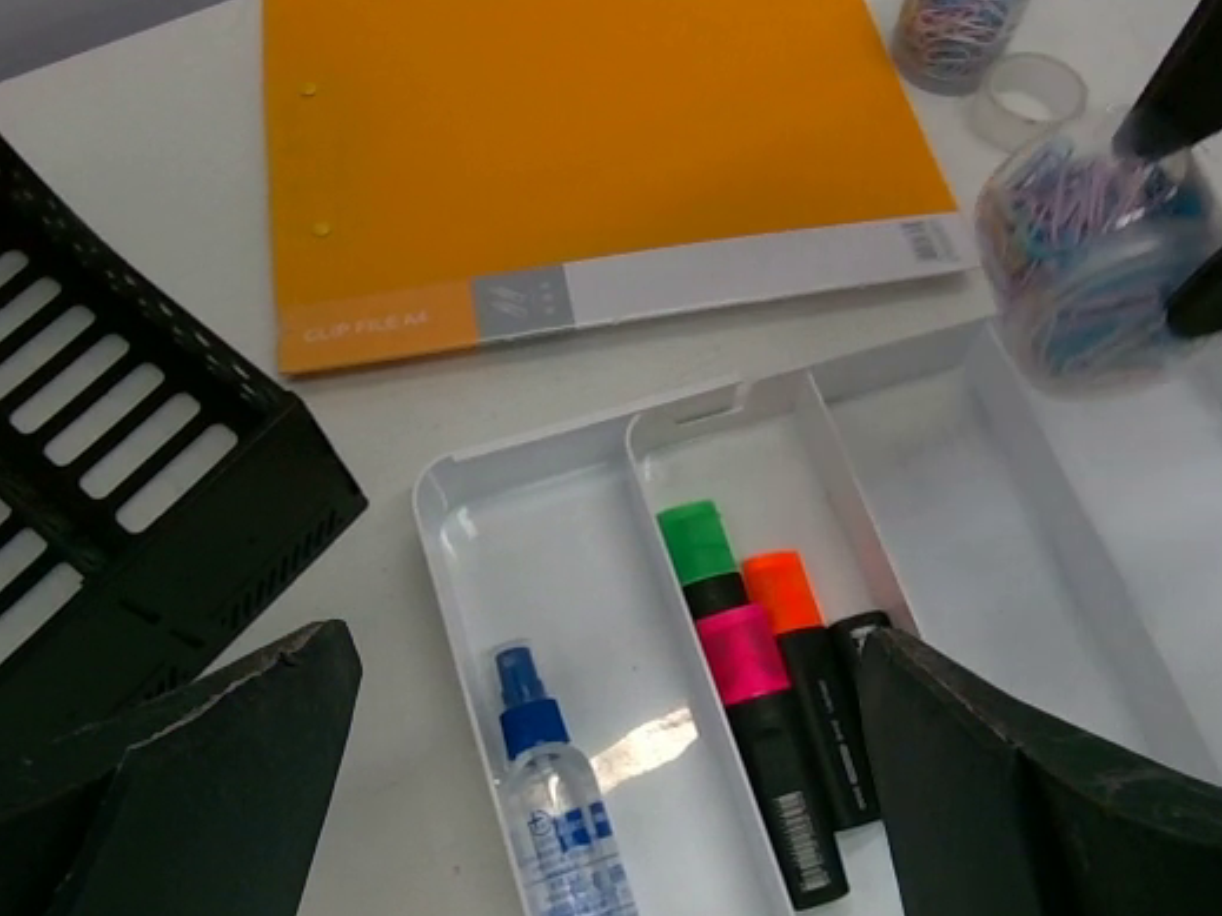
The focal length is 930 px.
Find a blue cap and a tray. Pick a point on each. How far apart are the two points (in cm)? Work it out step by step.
Blue cap: pixel (530, 717), depth ≈ 32.9 cm
Tray: pixel (1164, 563), depth ≈ 37.7 cm
Difference across the image ≈ 26.0 cm
Depth difference = 37.7 - 32.9 = 4.8 cm
Total distance = sqrt(difference across the image^2 + depth difference^2) = sqrt(26.0^2 + 4.8^2) = 26.4 cm
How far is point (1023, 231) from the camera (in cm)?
25.4
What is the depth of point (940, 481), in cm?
38.9
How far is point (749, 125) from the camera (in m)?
0.45
